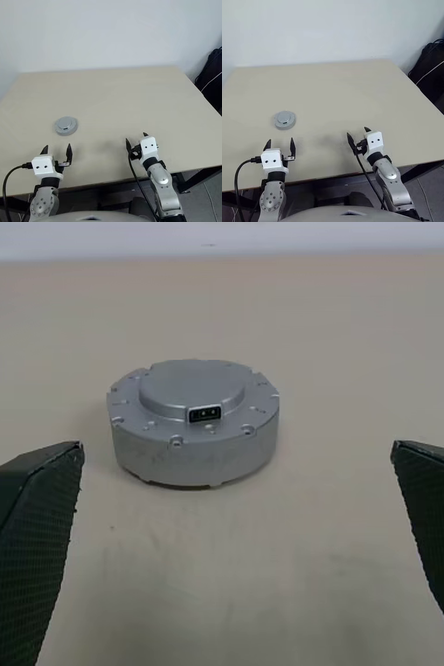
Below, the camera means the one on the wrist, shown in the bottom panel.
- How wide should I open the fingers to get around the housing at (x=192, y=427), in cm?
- Approximately 7.8 centimeters
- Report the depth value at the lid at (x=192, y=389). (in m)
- Approximately 0.220 meters
